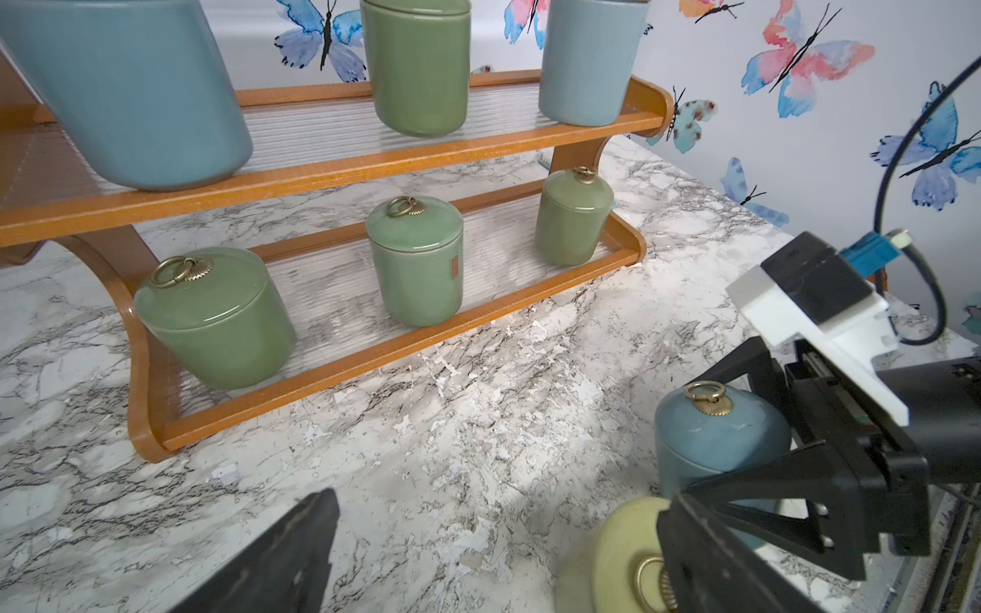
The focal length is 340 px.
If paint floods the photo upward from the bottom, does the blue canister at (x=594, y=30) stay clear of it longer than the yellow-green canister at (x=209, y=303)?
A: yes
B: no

A: yes

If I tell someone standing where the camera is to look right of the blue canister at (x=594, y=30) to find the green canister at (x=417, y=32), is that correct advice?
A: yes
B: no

B: no

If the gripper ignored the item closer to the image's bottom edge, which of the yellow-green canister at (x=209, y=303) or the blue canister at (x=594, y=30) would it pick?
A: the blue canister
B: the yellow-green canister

A: the blue canister

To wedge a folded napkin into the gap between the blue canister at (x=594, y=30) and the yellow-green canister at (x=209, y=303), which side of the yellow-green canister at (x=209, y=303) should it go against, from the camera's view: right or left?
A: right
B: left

A: right

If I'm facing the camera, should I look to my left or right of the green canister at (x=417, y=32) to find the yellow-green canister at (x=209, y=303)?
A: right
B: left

A: right

